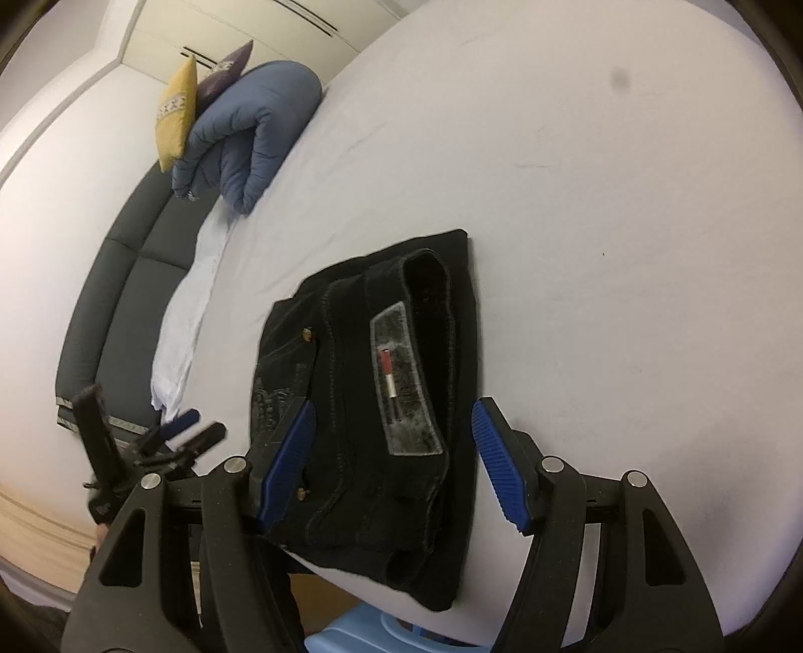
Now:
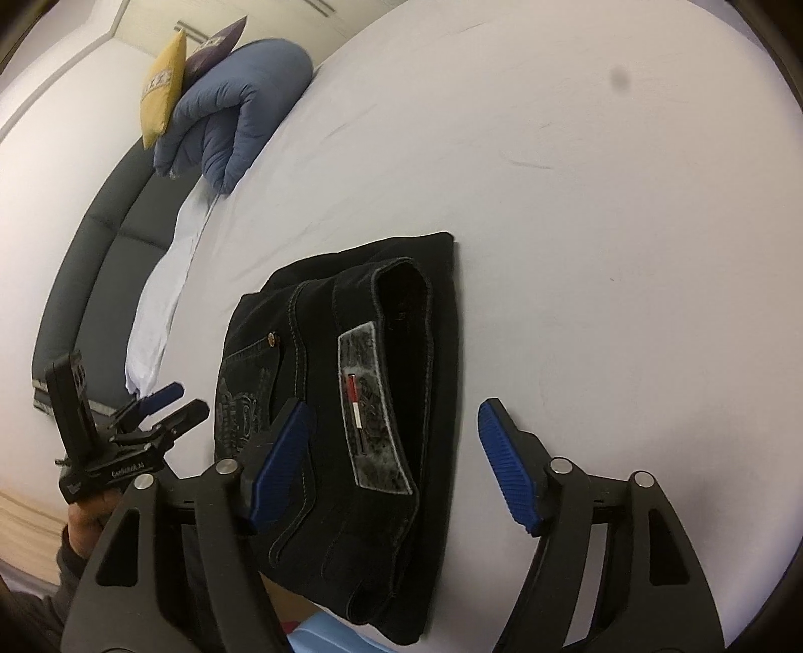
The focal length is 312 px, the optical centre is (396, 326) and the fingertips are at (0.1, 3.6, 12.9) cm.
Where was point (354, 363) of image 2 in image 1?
[387, 339]
